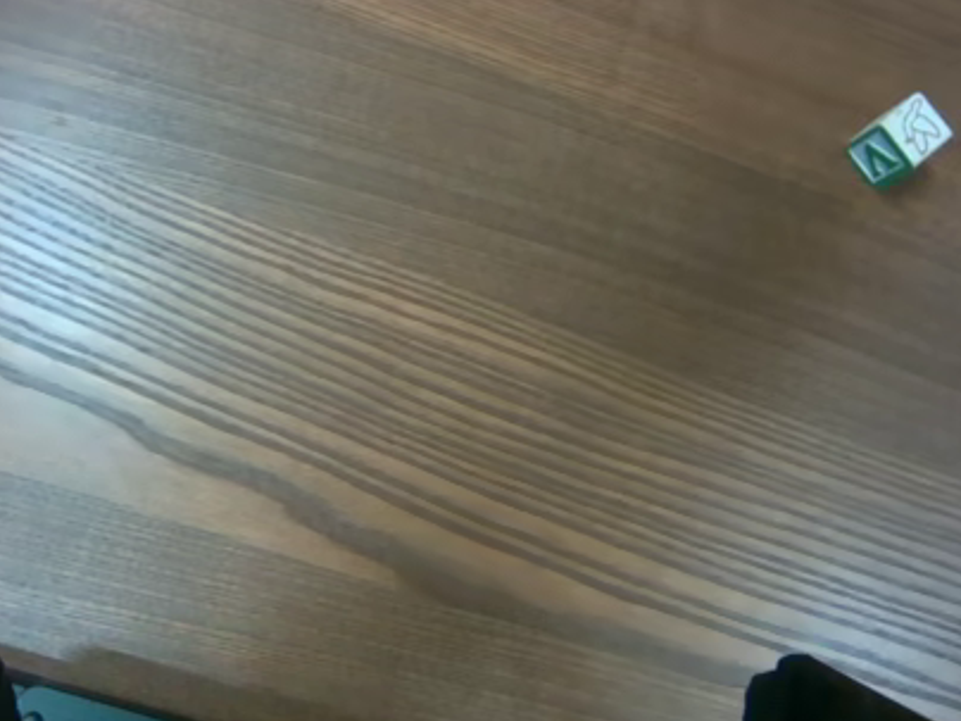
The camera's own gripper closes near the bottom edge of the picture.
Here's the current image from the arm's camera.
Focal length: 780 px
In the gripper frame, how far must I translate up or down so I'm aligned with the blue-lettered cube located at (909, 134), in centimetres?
It's 3.4 centimetres up.
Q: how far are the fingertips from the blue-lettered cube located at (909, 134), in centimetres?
Something like 43.6 centimetres.
